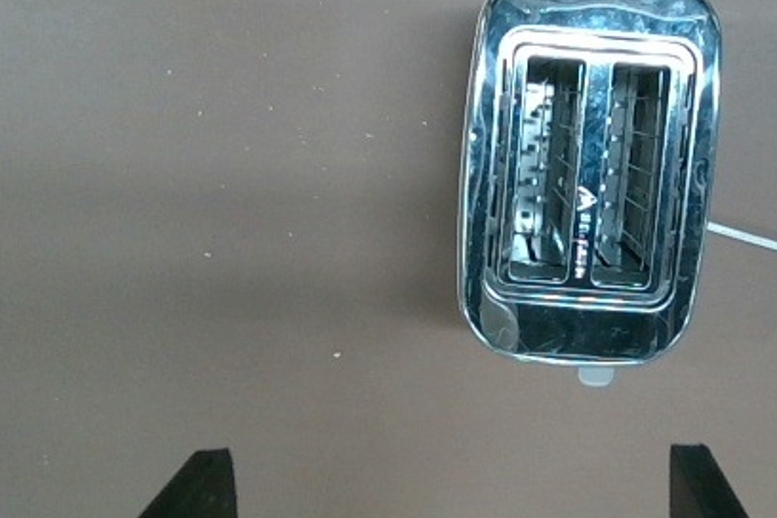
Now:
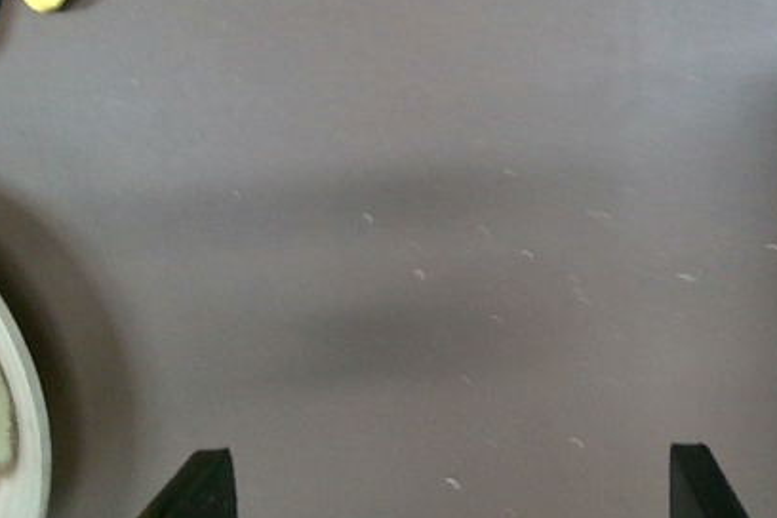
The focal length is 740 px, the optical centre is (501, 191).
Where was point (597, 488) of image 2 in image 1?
[299, 263]
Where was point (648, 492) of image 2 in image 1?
[331, 268]
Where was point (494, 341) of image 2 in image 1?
[243, 162]
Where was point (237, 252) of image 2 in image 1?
[76, 84]
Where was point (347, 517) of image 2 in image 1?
[133, 270]
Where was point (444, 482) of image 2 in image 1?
[201, 252]
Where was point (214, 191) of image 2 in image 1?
[65, 41]
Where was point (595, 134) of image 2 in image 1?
[319, 37]
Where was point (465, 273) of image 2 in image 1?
[229, 115]
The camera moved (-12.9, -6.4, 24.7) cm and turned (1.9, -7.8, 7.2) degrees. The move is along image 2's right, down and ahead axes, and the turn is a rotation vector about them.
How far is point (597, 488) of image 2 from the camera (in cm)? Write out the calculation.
Match in image 1: (299, 263)
Lens distortion: small
Without the rotation = (299, 263) rotated by (-1.9, 7.8, -7.2) degrees = (415, 304)
Parallax in y = 304 - 488 = -184 px
Pixels from centre = 304 - 191 = 113 px
Depth = (focal length × move down - pixels from centre × move ahead) / parallax = (740 × (-6.4) - 113 × 24.7) / (-184) = (-4736 - 2791.1) / (-184) = -7527.1 / (-184) = 40.9 cm
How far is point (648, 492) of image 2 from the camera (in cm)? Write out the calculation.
Match in image 1: (331, 268)
Lens distortion: small
Without the rotation = (331, 268) rotated by (-1.9, 7.8, -7.2) degrees = (446, 305)
Parallax in x = 446 - 648 = -202 px
Pixels from centre = 446 - 501 = -55 px
Depth = (focal length × move right - pixels from centre × move ahead) / parallax = (740 × (-12.9) - (-55) × 24.7) / (-202) = (-9546 - (-1358.5)) / (-202) = -8187.5 / (-202) = 40.5 cm
